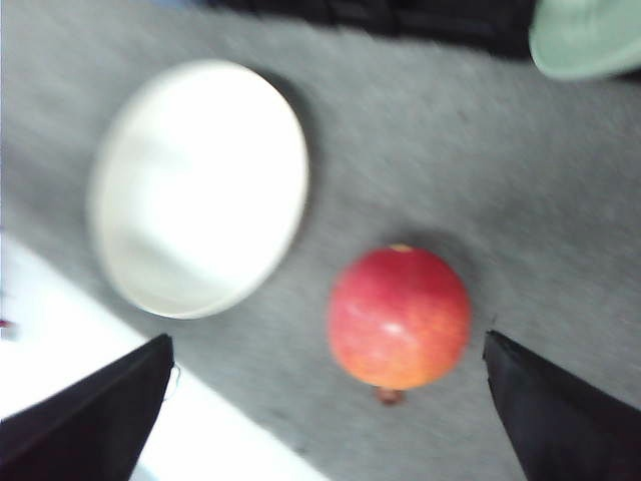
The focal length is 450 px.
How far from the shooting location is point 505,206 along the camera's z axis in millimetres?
279

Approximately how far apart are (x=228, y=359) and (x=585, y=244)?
256 mm

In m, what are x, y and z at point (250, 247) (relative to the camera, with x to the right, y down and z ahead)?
(-0.060, 0.006, 0.345)

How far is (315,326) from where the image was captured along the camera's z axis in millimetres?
322

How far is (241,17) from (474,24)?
203 mm

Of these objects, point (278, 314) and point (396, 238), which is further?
point (278, 314)

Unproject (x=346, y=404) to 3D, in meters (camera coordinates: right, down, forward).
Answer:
(0.011, 0.111, 0.306)

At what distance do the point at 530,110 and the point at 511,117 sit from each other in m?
0.011

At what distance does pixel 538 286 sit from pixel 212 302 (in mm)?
222

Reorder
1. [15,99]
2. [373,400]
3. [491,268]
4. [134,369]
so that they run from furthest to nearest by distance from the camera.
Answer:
[15,99], [373,400], [491,268], [134,369]

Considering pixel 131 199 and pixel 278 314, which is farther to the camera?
pixel 131 199

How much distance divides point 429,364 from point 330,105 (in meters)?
0.203

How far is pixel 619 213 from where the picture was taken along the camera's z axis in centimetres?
25.4

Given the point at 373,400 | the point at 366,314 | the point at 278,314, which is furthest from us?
the point at 278,314

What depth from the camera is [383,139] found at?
0.318 m

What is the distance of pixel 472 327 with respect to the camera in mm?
279

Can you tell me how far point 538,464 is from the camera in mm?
91

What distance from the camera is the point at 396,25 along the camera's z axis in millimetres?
309

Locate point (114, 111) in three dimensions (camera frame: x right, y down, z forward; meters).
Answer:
(-0.204, -0.121, 0.433)

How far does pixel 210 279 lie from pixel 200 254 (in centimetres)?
2.4

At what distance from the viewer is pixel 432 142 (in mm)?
303

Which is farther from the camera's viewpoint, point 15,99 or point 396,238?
point 15,99

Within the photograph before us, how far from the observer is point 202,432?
1.152 feet
